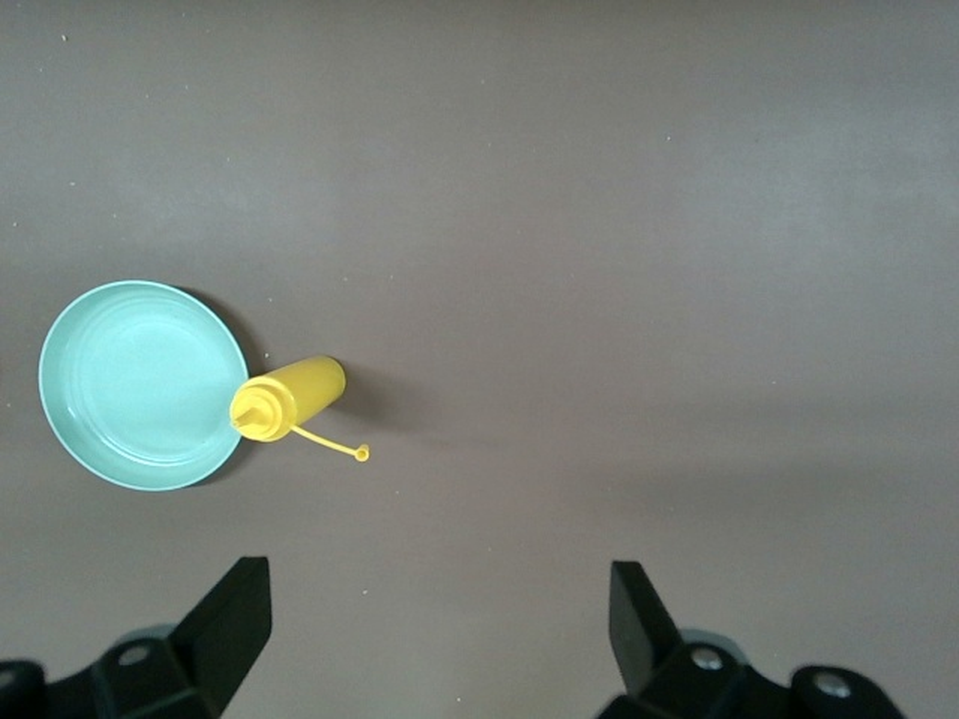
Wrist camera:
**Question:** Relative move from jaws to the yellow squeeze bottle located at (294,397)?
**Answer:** Left: 11.9 cm, up: 0.7 cm, forward: 24.5 cm

